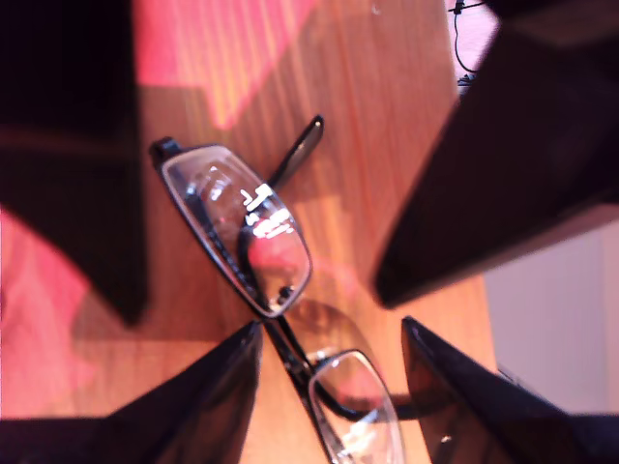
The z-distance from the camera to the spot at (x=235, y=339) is 11.7 cm.
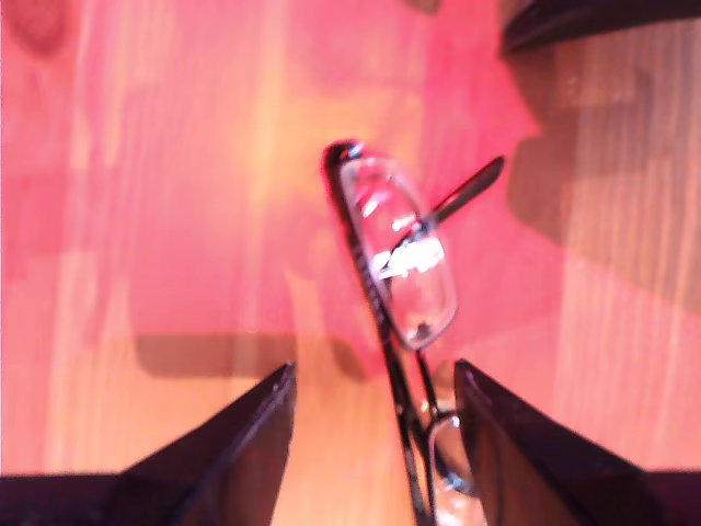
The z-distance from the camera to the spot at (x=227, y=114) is 13.8 cm.
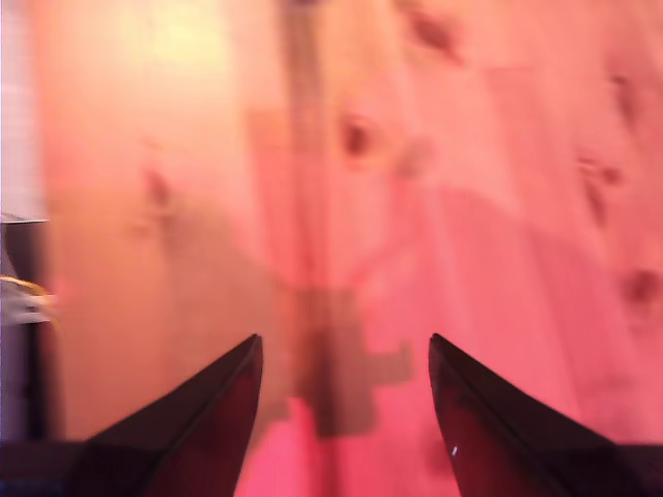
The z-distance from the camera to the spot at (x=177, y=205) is 20.6 cm.
